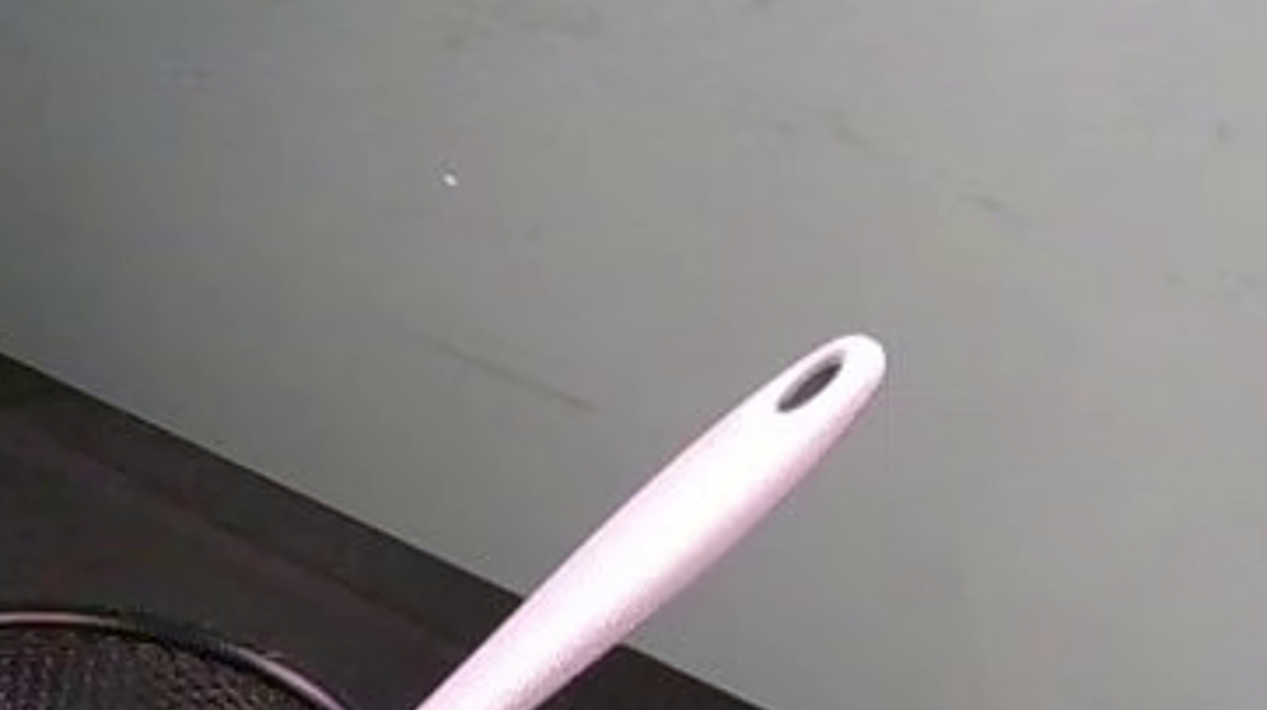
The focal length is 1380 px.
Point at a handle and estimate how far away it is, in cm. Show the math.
Location: (764, 445)
Opposite edges: (497, 631), (556, 695)
Apparent span = √((556 - 497)² + (695 - 631)²) = 87 px
Real span ≈ 1.2 cm
Distance from the camera = focal length × real span / apparent span = 1380 × 1.2 / 87 = 19.0 cm
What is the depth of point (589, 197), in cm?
71.8
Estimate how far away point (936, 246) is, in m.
0.674
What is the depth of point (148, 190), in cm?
79.6
